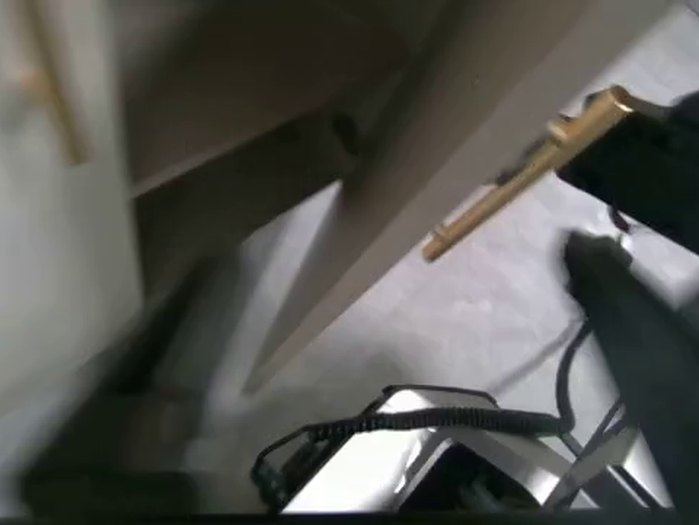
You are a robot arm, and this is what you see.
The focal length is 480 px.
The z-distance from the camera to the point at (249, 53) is 49.2 cm.
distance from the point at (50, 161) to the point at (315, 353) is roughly 61.6 cm
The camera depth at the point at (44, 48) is 19.1 cm.
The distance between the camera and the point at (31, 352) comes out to 48.1 cm.
